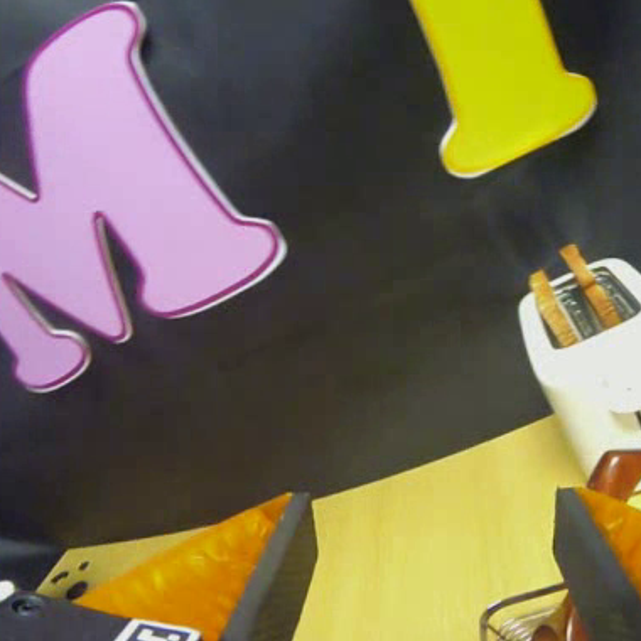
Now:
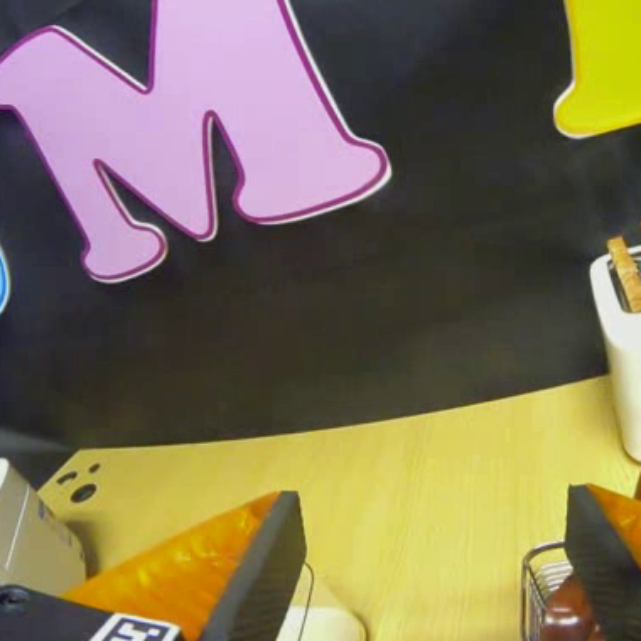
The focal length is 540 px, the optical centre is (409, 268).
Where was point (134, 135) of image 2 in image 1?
[32, 245]
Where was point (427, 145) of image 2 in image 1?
[317, 213]
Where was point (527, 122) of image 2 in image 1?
[415, 170]
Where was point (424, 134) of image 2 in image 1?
[311, 201]
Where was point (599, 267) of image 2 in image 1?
[526, 305]
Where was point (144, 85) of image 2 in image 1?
[31, 192]
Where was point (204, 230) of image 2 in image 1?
[119, 331]
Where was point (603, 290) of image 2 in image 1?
[531, 329]
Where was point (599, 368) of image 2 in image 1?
[544, 408]
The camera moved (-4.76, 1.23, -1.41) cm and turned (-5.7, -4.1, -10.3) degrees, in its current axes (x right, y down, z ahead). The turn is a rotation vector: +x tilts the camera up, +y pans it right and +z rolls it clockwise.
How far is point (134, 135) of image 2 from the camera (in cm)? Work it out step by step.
Match in image 1: (32, 245)
Lens distortion: too large to triangulate
Depth ≈ 44.2 cm
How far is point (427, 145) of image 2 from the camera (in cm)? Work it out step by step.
Match in image 1: (317, 213)
Lens distortion: too large to triangulate
Depth ≈ 47.0 cm
